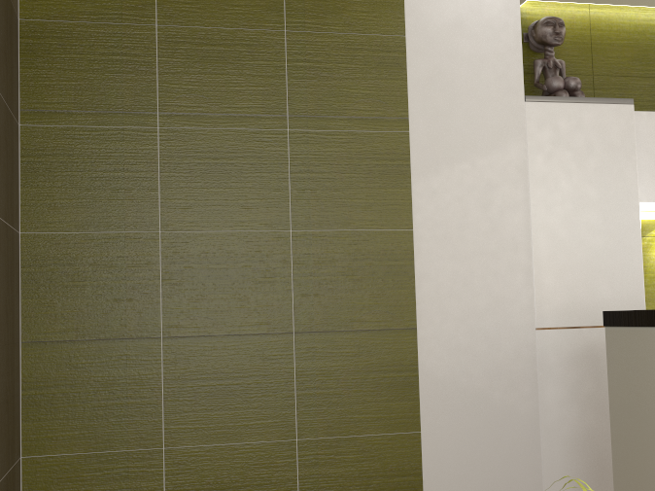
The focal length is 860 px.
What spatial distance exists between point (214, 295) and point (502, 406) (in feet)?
4.28

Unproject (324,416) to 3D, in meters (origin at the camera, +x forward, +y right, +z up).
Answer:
(3.46, -0.01, -0.69)

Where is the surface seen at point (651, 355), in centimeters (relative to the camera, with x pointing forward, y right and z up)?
(273, 103, -35)

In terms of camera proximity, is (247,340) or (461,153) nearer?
(247,340)

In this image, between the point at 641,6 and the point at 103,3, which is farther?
the point at 641,6

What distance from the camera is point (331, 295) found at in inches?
138

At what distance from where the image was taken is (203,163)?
3447mm

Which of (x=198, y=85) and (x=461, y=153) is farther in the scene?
(x=461, y=153)

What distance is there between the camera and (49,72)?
11.0ft

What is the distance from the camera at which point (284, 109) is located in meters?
3.54

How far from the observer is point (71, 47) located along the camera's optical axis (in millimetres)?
3376

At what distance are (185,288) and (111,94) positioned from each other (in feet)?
2.67

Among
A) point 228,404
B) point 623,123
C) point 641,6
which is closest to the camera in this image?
point 228,404

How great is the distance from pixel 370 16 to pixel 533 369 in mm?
1656

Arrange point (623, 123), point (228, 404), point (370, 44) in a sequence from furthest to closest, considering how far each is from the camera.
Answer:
point (623, 123) → point (370, 44) → point (228, 404)

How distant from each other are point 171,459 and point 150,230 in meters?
0.89

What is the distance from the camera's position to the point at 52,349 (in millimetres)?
3261

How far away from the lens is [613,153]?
152 inches

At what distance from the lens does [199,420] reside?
3.36 metres

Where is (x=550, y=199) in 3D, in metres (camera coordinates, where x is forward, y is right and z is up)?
(3.77, 0.98, 0.20)

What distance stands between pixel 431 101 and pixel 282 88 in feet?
2.13

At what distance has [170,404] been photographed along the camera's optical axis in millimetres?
3336

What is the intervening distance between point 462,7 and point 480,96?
40 centimetres
